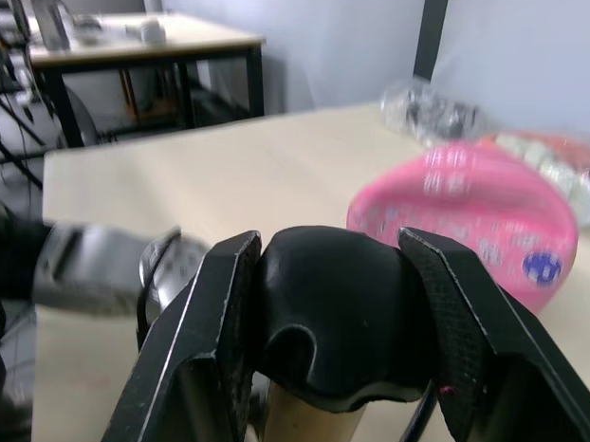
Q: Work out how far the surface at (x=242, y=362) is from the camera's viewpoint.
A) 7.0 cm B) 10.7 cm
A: A
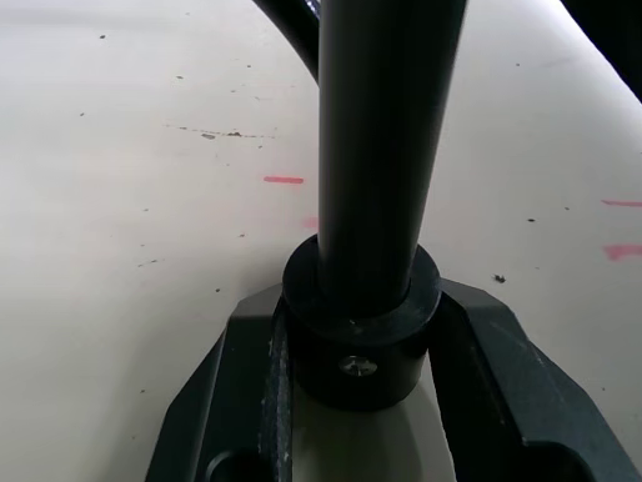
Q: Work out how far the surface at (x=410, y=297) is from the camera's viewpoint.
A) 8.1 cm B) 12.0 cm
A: A
